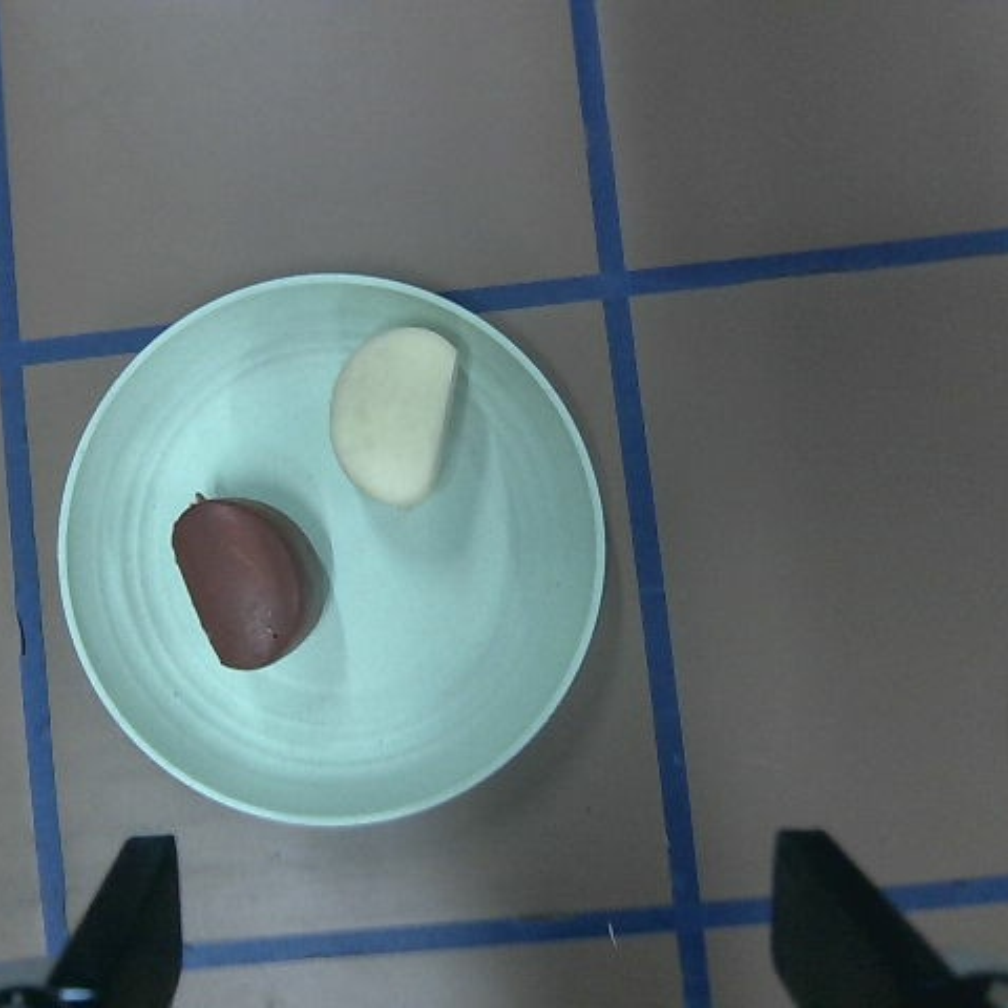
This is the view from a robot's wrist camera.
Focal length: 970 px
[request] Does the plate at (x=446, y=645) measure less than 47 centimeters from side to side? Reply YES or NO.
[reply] YES.
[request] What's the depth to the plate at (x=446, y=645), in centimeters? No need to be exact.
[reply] 37 centimeters.
